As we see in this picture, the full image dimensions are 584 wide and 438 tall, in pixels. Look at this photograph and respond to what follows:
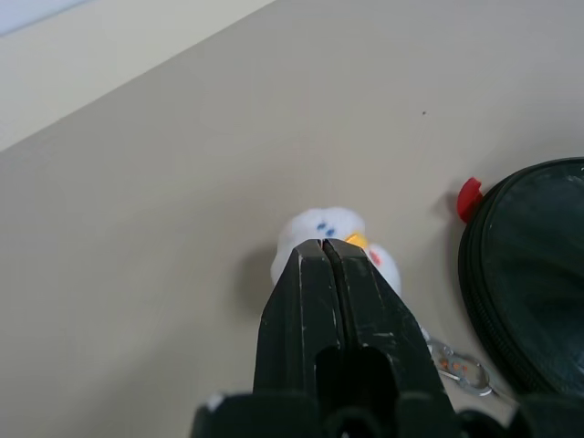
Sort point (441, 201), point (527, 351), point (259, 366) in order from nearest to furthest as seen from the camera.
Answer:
1. point (259, 366)
2. point (527, 351)
3. point (441, 201)

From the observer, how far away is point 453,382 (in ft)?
0.542

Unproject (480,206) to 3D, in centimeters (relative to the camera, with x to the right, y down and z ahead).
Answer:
(11.0, -0.8, 20.9)

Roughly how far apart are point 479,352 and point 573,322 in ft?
0.151

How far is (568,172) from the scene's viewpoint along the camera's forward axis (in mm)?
212

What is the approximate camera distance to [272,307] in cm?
6.9

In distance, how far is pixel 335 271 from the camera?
76mm

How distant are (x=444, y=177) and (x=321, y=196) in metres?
0.081

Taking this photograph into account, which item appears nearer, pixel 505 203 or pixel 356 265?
pixel 356 265

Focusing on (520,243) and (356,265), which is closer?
(356,265)

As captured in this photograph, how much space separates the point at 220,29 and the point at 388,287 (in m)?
0.360

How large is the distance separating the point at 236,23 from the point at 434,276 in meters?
0.308

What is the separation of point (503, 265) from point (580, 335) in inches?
1.72

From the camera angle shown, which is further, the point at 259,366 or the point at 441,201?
the point at 441,201

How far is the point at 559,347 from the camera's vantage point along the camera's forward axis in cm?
16.3

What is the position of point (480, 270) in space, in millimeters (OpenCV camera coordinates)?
(96, 26, 182)

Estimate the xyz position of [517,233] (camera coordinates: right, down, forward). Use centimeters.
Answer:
(12.3, 0.7, 19.5)

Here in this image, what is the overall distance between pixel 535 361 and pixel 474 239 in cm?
6.4

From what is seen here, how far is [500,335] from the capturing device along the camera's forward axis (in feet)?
0.549

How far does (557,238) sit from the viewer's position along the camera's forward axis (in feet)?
0.635

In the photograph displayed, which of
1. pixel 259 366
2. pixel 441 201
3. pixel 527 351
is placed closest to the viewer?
pixel 259 366

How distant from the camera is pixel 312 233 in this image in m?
0.159

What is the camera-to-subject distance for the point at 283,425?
0.049 meters
